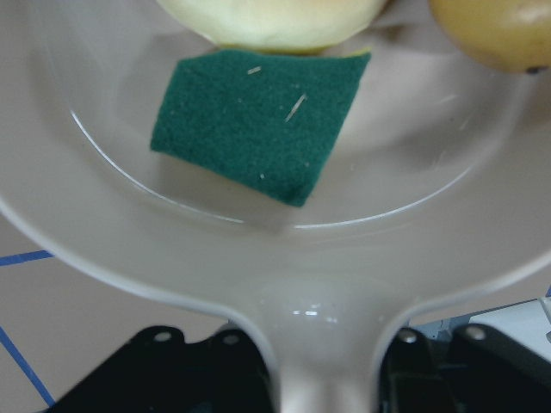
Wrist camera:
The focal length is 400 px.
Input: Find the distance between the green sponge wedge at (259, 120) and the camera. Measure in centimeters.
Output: 15.6 centimeters
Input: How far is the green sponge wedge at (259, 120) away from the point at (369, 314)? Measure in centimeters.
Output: 8.2 centimeters
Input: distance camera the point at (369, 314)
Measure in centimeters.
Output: 12.3 centimeters
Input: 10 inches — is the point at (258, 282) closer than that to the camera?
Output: yes
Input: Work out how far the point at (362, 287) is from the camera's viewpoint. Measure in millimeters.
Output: 134 millimeters
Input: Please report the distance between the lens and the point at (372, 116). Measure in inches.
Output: 6.9 inches
